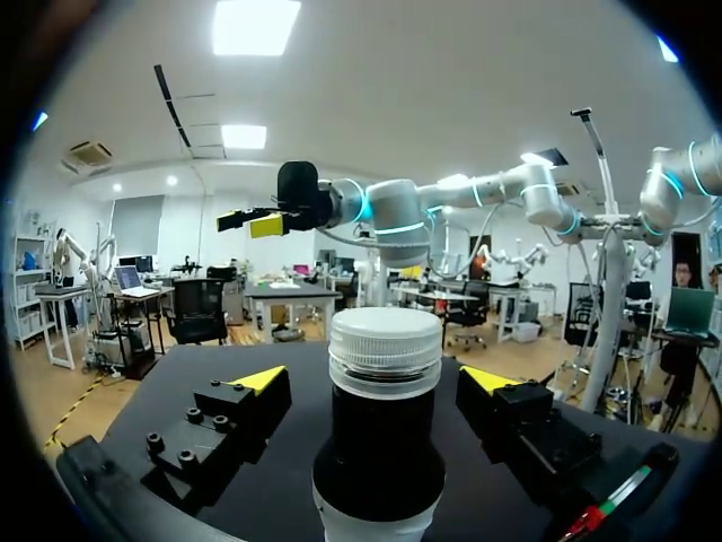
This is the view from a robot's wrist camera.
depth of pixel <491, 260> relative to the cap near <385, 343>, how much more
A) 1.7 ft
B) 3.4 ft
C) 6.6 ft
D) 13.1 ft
D
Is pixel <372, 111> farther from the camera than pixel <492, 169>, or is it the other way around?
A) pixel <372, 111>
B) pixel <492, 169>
B
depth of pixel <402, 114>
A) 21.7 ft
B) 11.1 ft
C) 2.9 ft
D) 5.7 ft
D
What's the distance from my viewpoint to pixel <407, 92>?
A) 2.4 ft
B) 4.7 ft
B
